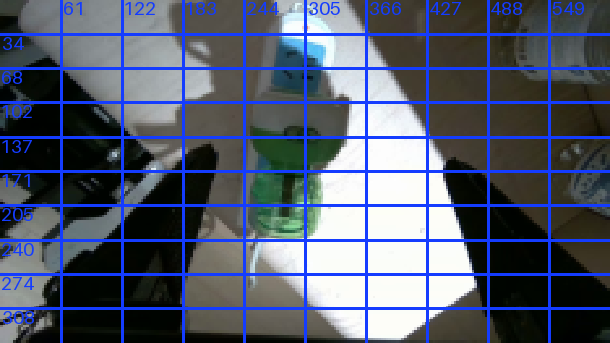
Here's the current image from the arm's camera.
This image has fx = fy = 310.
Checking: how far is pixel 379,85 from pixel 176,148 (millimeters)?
190 millimeters
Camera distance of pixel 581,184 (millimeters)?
313 millimeters
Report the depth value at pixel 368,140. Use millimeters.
297 millimeters
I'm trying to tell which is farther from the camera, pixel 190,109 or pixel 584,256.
pixel 584,256
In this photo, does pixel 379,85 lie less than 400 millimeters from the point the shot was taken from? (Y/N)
Y
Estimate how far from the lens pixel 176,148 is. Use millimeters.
273 millimeters
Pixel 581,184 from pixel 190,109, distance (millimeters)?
387 millimeters
